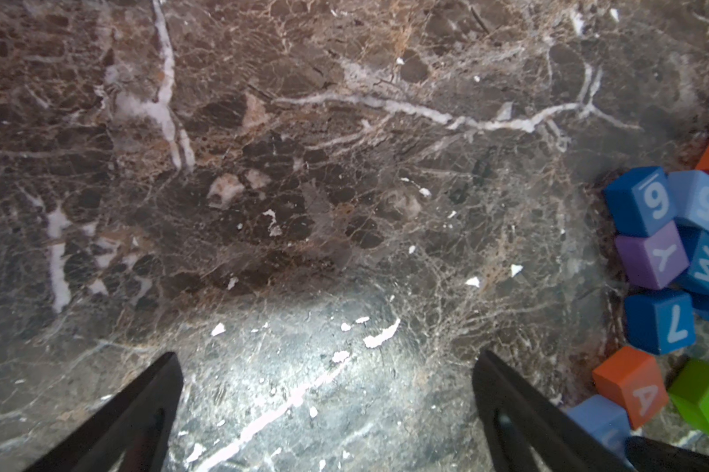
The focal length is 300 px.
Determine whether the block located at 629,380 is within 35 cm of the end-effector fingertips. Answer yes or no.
yes
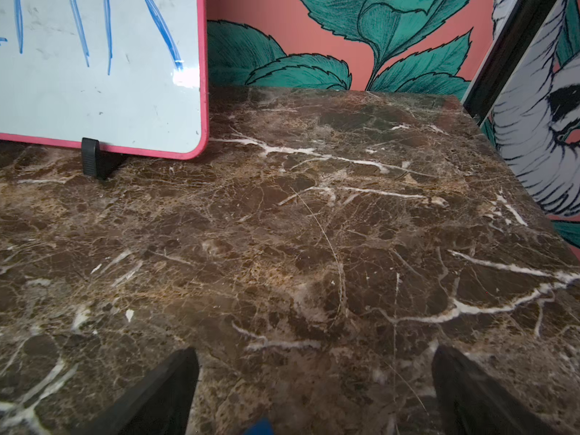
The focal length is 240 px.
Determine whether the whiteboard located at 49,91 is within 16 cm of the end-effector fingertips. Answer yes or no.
no
